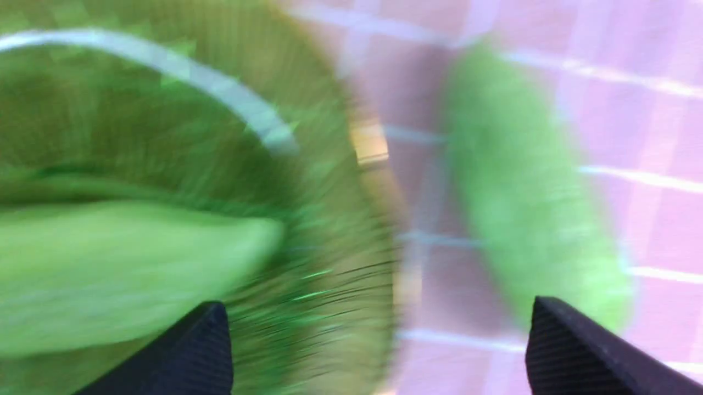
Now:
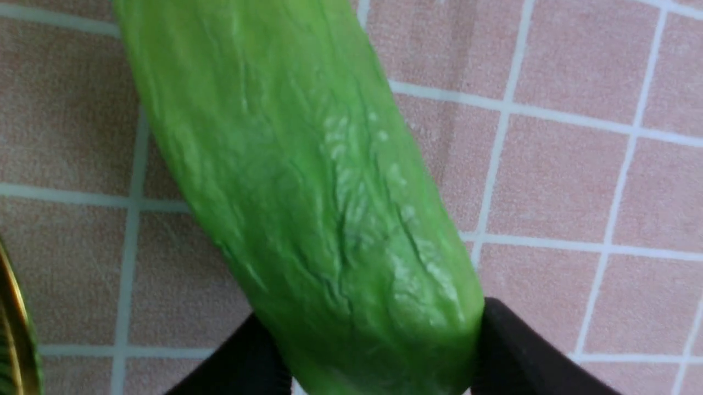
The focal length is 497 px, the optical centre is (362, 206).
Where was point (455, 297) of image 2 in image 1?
moved
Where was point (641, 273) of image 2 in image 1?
out of view
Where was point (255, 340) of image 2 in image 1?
on the gripper
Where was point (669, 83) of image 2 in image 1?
out of view
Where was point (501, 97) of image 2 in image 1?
out of view
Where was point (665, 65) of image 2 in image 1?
out of view
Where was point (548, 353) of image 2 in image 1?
on the gripper
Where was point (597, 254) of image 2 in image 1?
out of view
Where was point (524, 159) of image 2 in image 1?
out of view
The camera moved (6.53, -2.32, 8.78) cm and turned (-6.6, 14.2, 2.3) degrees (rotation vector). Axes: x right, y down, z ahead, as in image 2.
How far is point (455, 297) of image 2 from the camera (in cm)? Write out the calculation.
In image 1: it moved, so can't triangulate
Estimated depth ≈ 9.8 cm
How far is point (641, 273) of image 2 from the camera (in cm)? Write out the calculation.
In image 1: out of view, so can't triangulate
Estimated depth ≈ 21.5 cm
